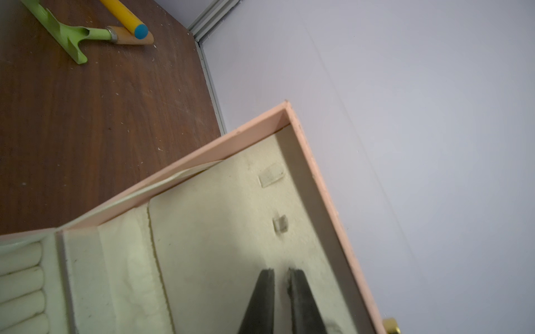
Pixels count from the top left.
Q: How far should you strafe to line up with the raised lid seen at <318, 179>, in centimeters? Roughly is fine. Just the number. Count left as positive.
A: -2
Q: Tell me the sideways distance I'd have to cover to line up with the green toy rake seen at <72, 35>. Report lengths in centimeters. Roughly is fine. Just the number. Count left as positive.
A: 28
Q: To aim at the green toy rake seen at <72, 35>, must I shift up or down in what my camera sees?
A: up
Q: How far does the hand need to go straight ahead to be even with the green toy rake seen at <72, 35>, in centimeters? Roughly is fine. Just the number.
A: 24
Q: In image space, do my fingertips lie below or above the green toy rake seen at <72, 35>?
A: below
